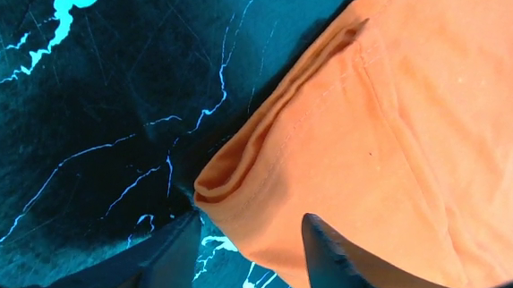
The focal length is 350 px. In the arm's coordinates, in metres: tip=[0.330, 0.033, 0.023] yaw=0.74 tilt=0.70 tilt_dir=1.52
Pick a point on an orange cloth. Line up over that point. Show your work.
Orange cloth: at (397, 133)
Going straight down, the gripper lands at: (239, 217)
Offset right in the image ≈ 0.103 m
Offset up in the image ≈ 0.024 m
Image right, in the arm's axes = (cos(yaw), sin(yaw)) = (cos(0.74), sin(0.74)) = (0.738, 0.674)
Image up, in the arm's axes = (-sin(yaw), cos(yaw)) = (-0.674, 0.738)
Move = offset right * image right + offset up * image up = 0.103 * (0.738, 0.674) + 0.024 * (-0.674, 0.738) = (0.060, 0.087) m
New position = tip + move = (0.330, 0.033) + (0.060, 0.087) = (0.390, 0.120) m
Length of the move = sqrt(0.060^2 + 0.087^2) = 0.106 m
Lined up before moving (within 0.02 m)? 0.106 >= 0.02, so no
